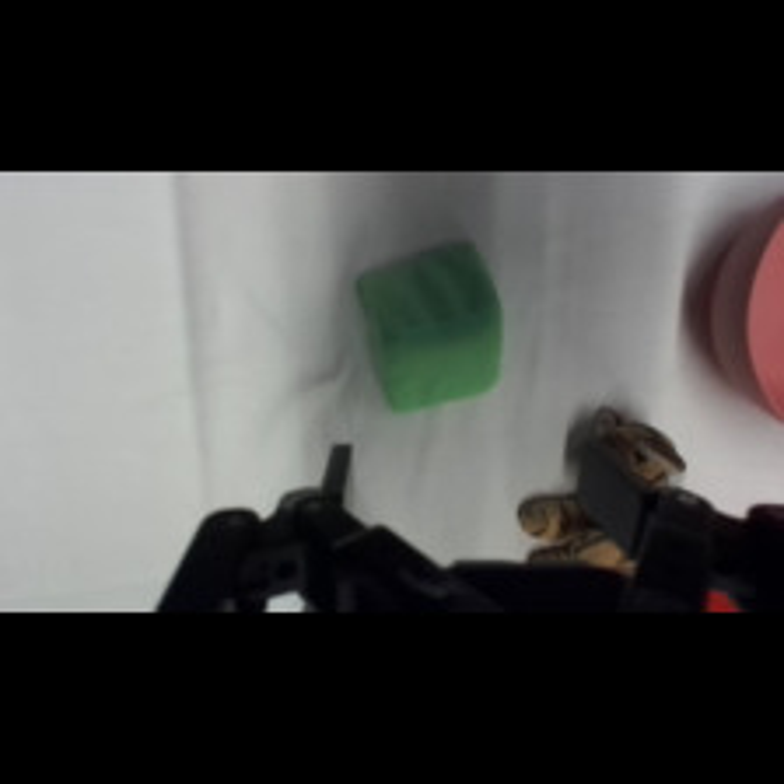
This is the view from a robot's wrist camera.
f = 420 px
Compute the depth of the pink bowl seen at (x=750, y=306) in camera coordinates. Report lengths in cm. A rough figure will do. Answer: 24 centimetres
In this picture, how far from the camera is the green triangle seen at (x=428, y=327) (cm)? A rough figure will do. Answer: 25 centimetres
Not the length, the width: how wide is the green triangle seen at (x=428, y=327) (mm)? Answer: 80 millimetres
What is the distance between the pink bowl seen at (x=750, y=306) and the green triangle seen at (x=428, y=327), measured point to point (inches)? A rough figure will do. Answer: 7 inches
